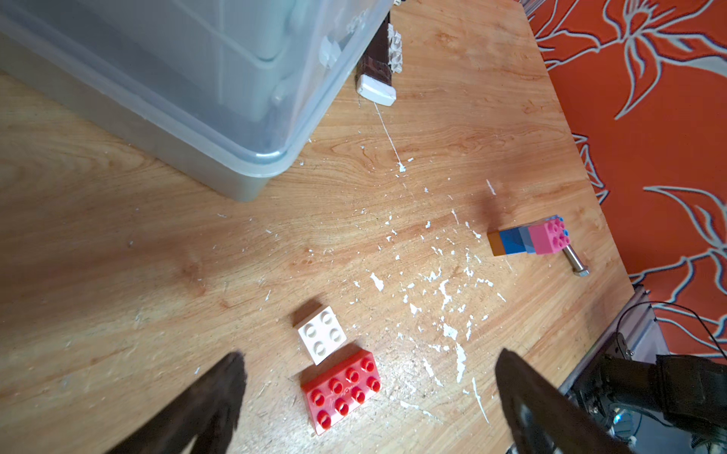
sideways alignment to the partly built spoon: Right by 0.193 m
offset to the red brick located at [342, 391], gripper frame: Left by 0.021 m, down by 0.127 m, forward by 0.066 m
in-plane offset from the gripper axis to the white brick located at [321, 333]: Left by 0.039 m, down by 0.090 m
